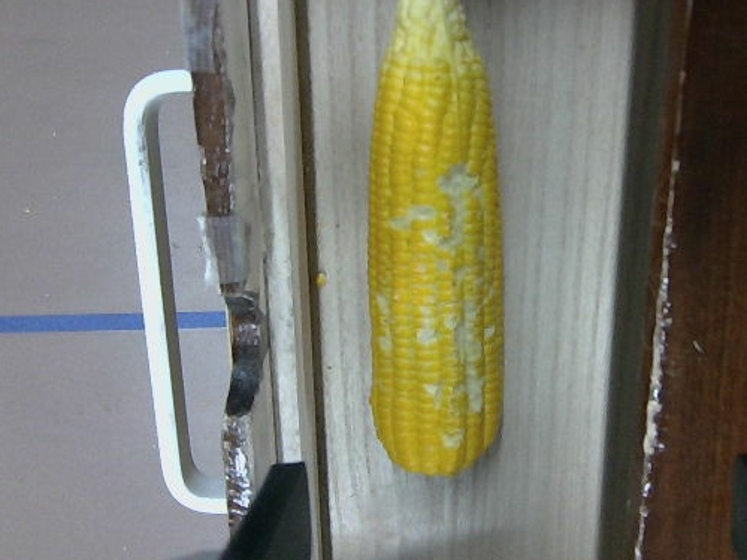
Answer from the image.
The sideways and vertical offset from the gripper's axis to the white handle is 0.12 m left and 0.01 m up.
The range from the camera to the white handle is 0.25 m.
